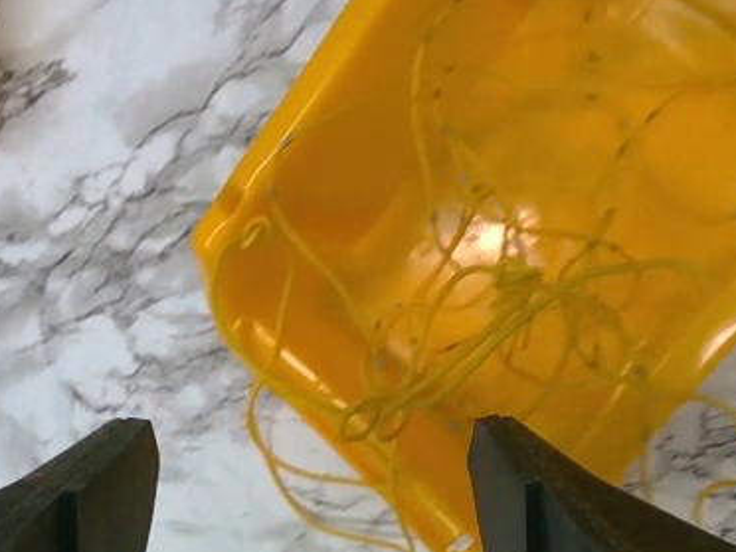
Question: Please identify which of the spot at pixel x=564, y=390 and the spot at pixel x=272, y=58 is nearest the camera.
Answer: The spot at pixel x=564, y=390.

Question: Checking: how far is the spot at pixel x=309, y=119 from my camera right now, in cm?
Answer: Approx. 20.1 centimeters.

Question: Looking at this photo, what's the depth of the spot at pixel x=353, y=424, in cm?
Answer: Approx. 22.6 centimeters.

